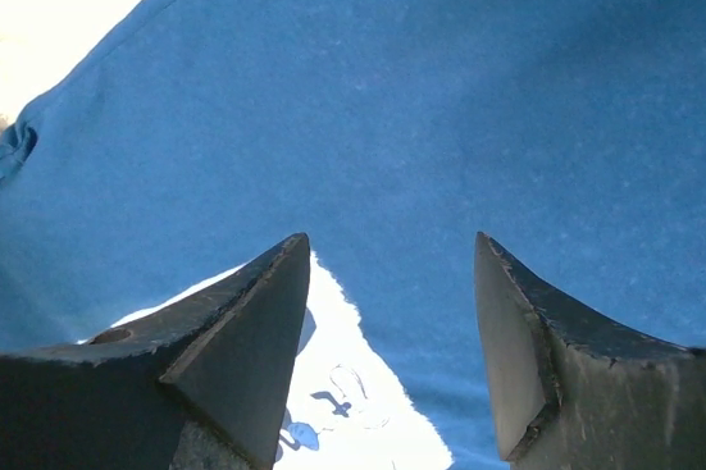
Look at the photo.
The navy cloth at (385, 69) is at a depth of 0.216 metres.
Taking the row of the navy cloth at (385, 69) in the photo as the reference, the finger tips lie below it.
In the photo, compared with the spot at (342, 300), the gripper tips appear higher.
